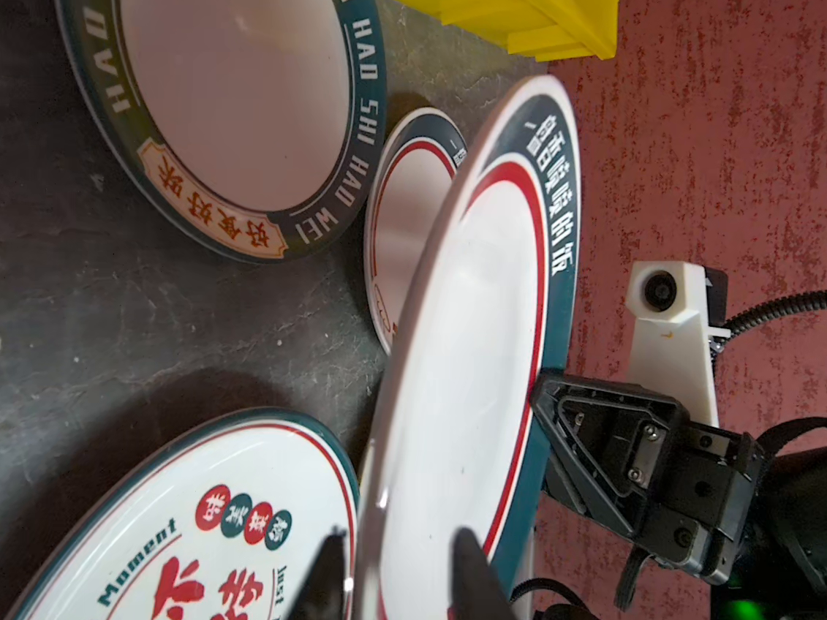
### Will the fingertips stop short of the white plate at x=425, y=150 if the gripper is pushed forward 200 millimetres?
Yes

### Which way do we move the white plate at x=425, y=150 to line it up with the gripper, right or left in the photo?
Left

